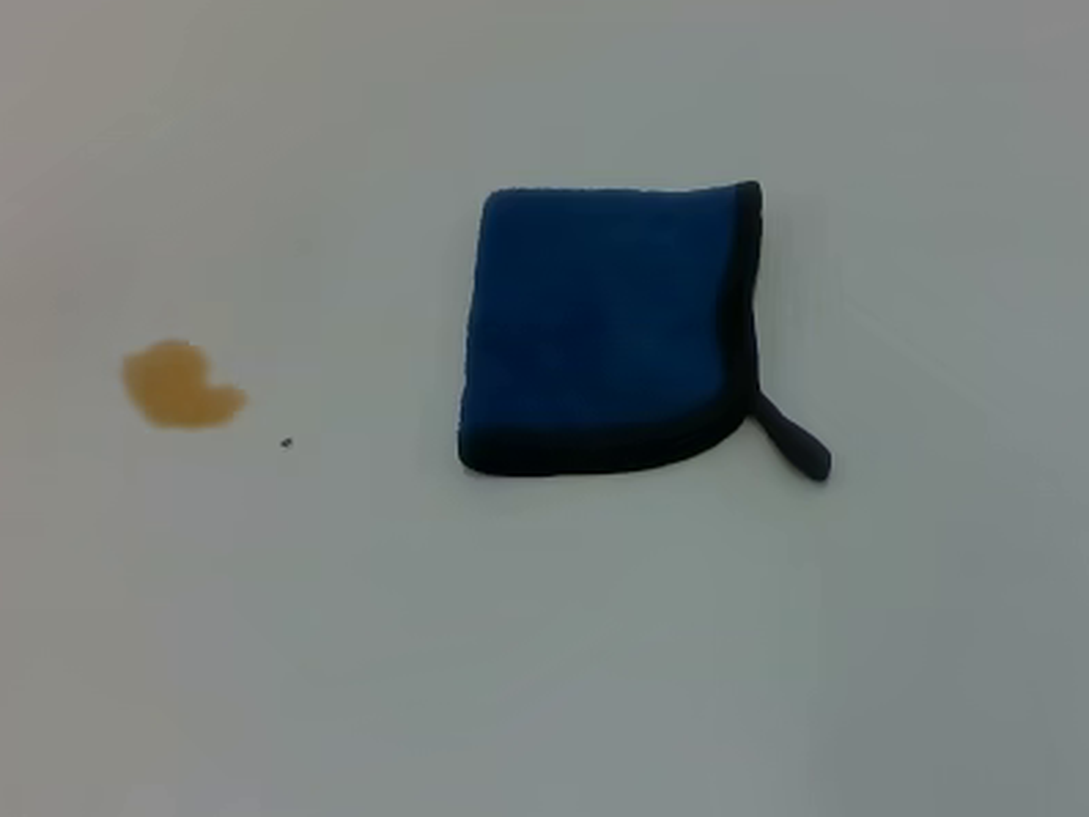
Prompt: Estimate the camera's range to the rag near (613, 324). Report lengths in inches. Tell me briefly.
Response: The distance from the camera to the rag near (613, 324) is 23.7 inches.

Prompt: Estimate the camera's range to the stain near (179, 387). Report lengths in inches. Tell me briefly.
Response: The distance from the camera to the stain near (179, 387) is 24.3 inches.

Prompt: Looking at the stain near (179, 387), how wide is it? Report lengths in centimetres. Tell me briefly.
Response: The stain near (179, 387) is roughly 3.3 centimetres across.

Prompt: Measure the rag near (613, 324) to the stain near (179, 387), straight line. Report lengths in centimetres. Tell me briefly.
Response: The distance separating the rag near (613, 324) and the stain near (179, 387) is roughly 16.3 centimetres.

